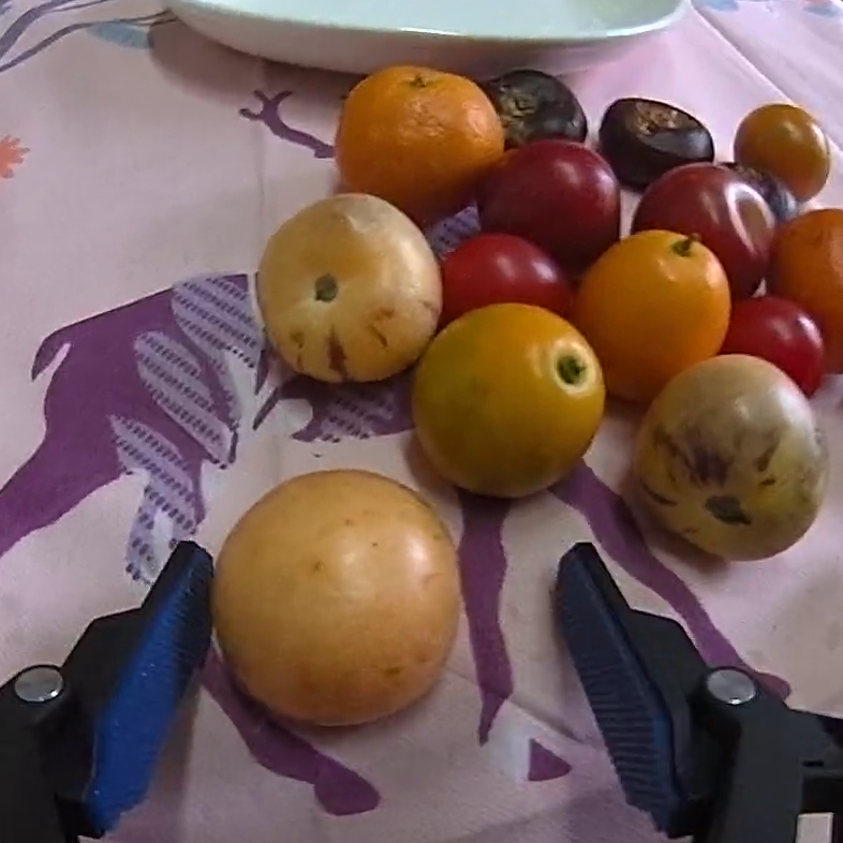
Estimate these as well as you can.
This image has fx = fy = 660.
- How wide do my fingers need to spread to hold the tan fruit near (338, 574)?
- About 0.040 metres
- What's the z-distance of the large orange near (422, 133) from the camera?
- About 0.158 metres
- How far off is the pale yellow fruit near (730, 467) from whoever took this picture?
- About 0.106 metres
- Give me the depth of the tan fruit near (338, 574).
- About 0.096 metres
